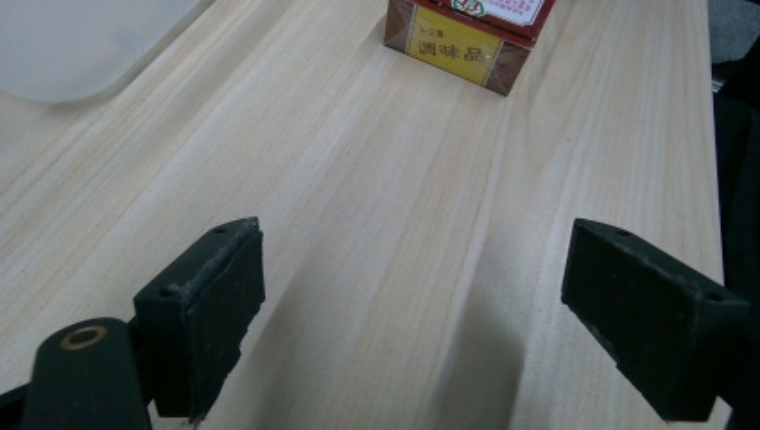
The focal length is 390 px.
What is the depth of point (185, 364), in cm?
6.3
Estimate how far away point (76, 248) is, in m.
0.12
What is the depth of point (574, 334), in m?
0.12
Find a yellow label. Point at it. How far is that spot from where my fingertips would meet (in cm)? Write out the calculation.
Where the fingertips would meet: pixel (413, 241), depth ≈ 11.4 cm
Yellow label: pixel (450, 45), depth ≈ 15.9 cm
Forward = object depth - fingertip depth = 15.9 - 11.4 = 4.5 cm
Right of the fingertips ≈ 1.9 cm
Down from the fingertips ≈ -7.7 cm
Distance = √(forward² + right² + down²) = √(4.5² + 1.9² + (-7.7)²) = 9.1 cm
